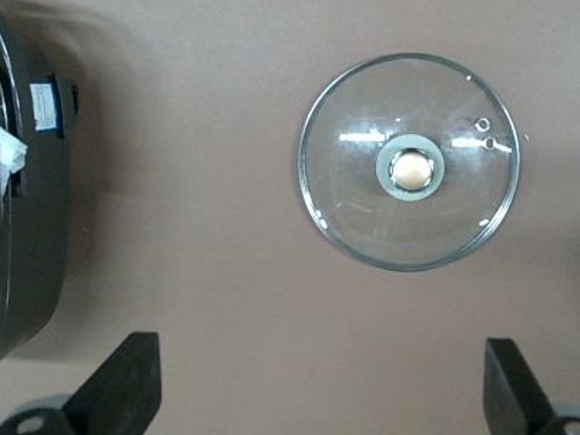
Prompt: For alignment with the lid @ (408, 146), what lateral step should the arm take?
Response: right: 6.1 cm

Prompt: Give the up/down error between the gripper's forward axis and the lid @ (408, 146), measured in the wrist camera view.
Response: up: 4.0 cm

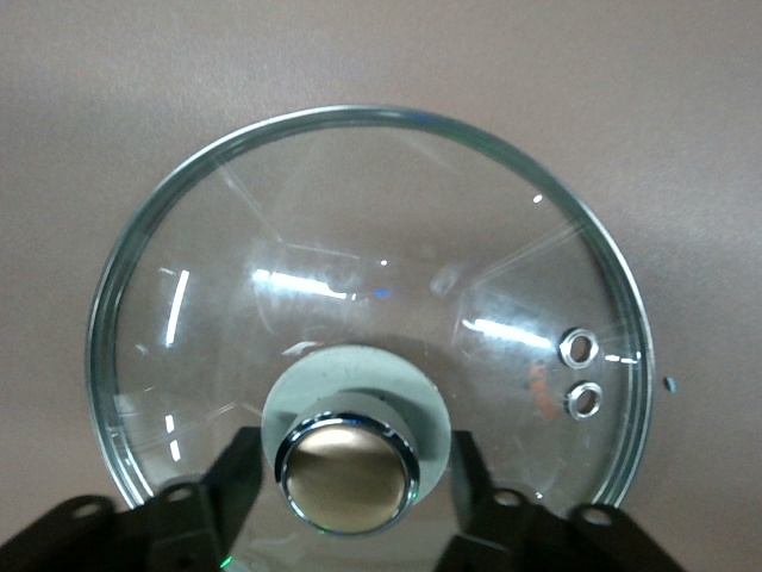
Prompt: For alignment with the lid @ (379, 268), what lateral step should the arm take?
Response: right: 0.8 cm

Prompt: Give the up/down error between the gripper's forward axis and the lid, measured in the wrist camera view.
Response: up: 6.9 cm

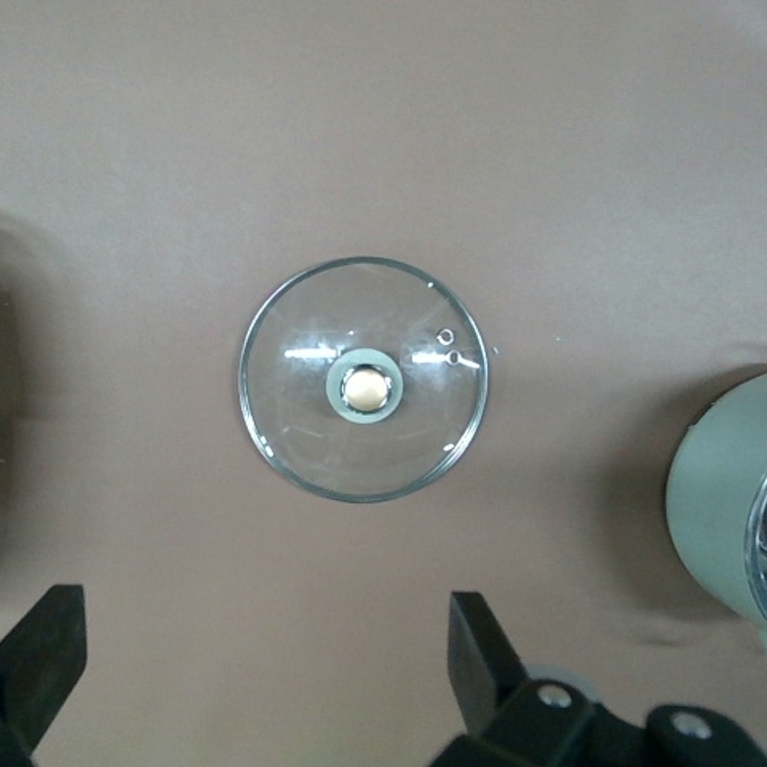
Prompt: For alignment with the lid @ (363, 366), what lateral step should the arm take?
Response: right: 6.0 cm

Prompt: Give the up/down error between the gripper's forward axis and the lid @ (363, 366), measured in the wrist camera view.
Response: up: 4.9 cm

